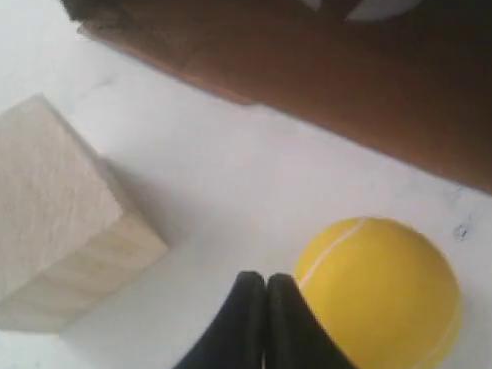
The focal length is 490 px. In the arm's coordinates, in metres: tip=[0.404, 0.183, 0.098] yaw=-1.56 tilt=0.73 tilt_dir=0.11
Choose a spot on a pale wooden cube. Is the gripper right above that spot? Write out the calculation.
Pale wooden cube: at (38, 212)
Where the gripper would land: (278, 335)
Offset right in the image ≈ -0.076 m
Offset up in the image ≈ 0.035 m
Image right, in the arm's axes = (cos(yaw), sin(yaw)) = (cos(-1.56), sin(-1.56)) = (0.011, -1.000)
Image up, in the arm's axes = (-sin(yaw), cos(yaw)) = (1.000, 0.011)
Move = offset right · image right + offset up · image up = -0.076 · (0.011, -1.000) + 0.035 · (1.000, 0.011) = (0.034, 0.076) m
New position = tip + move = (0.404, 0.183) + (0.034, 0.076) = (0.438, 0.259) m
Length of the move = √(0.034² + 0.076²) = 0.083 m
Lined up (within 0.02 m)? 0.083 ≥ 0.02, so no
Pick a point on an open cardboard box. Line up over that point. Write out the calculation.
Open cardboard box: at (367, 92)
Where the gripper would land: (278, 335)
Offset right in the image ≈ 0.043 m
Offset up in the image ≈ 0.113 m
Image right, in the arm's axes = (cos(yaw), sin(yaw)) = (cos(-1.56), sin(-1.56)) = (0.011, -1.000)
Image up, in the arm's axes = (-sin(yaw), cos(yaw)) = (1.000, 0.011)
Move = offset right · image right + offset up · image up = 0.043 · (0.011, -1.000) + 0.113 · (1.000, 0.011) = (0.113, -0.042) m
New position = tip + move = (0.404, 0.183) + (0.113, -0.042) = (0.517, 0.141) m
Length of the move = √(0.113² + (-0.042)²) = 0.121 m
Lined up before moving (within 0.02 m)? 0.121 ≥ 0.02, so no
